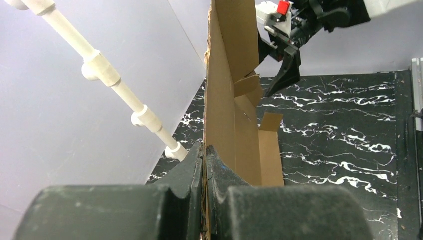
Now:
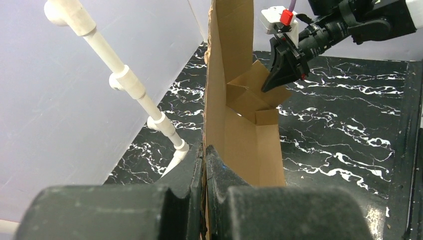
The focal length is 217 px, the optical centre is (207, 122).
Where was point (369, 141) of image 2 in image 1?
[370, 148]
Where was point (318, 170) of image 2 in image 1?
[327, 180]
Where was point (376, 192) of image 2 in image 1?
[384, 195]
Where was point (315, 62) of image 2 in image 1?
[310, 81]
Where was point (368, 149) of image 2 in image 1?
[371, 155]
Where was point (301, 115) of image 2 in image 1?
[304, 131]
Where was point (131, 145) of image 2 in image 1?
[151, 176]
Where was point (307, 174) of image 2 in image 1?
[317, 185]
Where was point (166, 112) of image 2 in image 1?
[180, 142]
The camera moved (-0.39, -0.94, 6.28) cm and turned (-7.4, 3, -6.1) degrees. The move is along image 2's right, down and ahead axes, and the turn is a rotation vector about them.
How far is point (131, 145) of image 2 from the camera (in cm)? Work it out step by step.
In image 1: (151, 176)
Lens distortion: small
Without the rotation = (151, 176) rotated by (7.4, -3, 6.1) degrees = (136, 141)
Shift in x = 136 − 131 = 5 px, too small to triangulate
Depth ≈ 73.9 cm
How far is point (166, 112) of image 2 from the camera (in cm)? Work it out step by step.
In image 1: (180, 142)
Lens distortion: small
Without the rotation = (180, 142) rotated by (7.4, -3, 6.1) degrees = (168, 110)
Shift in x = 168 − 166 = 2 px, too small to triangulate
Depth ≈ 77.3 cm
